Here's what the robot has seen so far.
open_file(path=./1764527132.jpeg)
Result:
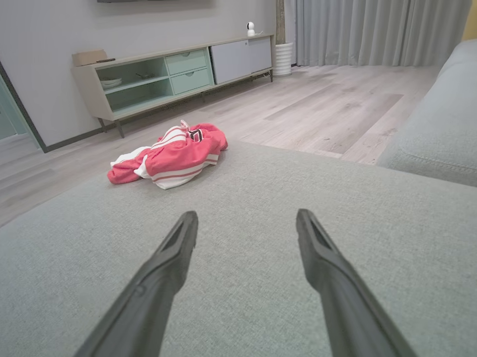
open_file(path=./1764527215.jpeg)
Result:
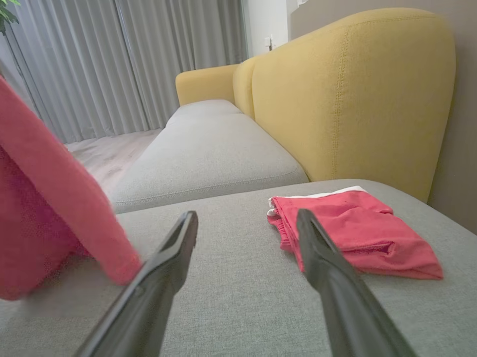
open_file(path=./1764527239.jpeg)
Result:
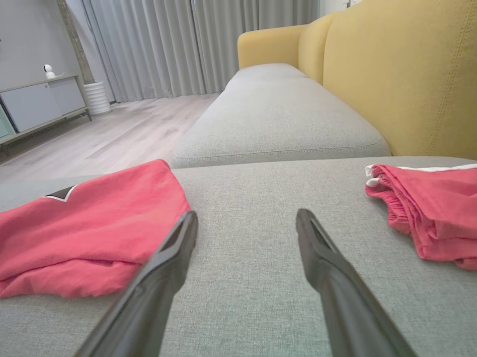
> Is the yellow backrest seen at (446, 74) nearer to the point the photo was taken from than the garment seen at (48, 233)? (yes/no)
no
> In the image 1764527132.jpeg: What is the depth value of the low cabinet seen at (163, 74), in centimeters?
205 cm
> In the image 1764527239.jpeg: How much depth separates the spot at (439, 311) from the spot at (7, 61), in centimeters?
207 cm
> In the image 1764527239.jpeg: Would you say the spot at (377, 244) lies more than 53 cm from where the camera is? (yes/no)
no
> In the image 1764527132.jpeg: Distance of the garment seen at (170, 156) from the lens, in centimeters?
36 cm
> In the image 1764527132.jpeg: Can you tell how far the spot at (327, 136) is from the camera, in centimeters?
143 cm
